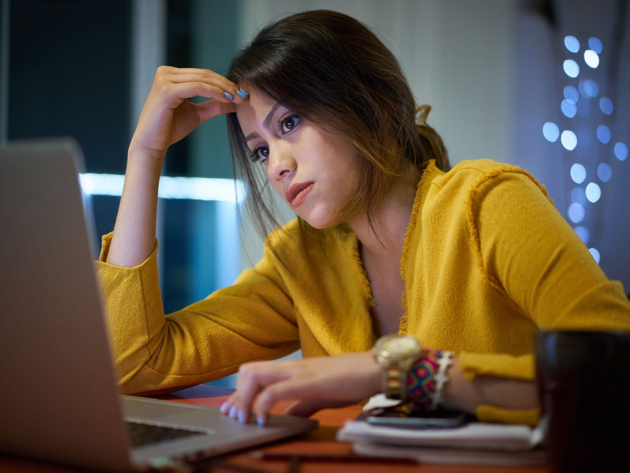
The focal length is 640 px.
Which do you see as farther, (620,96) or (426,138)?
(620,96)

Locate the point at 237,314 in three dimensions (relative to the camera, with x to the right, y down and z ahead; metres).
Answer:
(-0.15, 0.15, 1.23)

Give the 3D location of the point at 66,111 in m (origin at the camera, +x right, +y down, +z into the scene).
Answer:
(-1.25, -0.63, 3.24)

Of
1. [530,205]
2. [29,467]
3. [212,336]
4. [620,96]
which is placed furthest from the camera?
[620,96]

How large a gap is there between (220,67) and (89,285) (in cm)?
293

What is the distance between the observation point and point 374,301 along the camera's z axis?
3.98ft

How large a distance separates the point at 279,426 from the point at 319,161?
531mm

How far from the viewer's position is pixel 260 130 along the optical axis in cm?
115

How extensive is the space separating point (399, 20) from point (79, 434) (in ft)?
8.87

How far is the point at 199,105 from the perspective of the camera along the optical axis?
52.2 inches

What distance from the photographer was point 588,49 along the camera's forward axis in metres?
2.51

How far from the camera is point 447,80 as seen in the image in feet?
9.28

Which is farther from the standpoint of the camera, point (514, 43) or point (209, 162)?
point (209, 162)

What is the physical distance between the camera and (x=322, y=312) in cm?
120

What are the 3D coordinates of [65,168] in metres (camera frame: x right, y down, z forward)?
(-0.19, -0.05, 0.48)

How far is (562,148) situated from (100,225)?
7.39 ft

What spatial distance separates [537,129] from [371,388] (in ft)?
7.49

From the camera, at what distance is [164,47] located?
10.8 ft

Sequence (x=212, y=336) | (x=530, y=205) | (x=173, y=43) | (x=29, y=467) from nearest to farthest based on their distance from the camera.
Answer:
(x=29, y=467)
(x=530, y=205)
(x=212, y=336)
(x=173, y=43)

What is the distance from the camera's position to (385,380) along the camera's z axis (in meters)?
0.65

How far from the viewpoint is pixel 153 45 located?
3.27 meters

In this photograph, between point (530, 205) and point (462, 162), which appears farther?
point (462, 162)

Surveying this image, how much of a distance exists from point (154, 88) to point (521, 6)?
200cm
